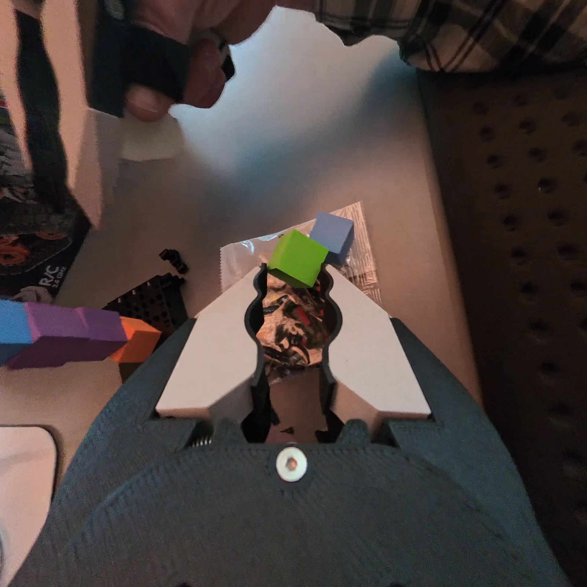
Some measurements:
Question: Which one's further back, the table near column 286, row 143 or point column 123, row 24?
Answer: the table near column 286, row 143

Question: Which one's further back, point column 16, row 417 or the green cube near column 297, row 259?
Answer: point column 16, row 417

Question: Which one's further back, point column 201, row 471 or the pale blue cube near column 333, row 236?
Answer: the pale blue cube near column 333, row 236

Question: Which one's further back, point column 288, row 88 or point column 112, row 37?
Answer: point column 288, row 88

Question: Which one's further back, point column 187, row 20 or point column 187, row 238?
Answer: point column 187, row 238

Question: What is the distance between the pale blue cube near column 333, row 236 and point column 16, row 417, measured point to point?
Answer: 13.9 inches

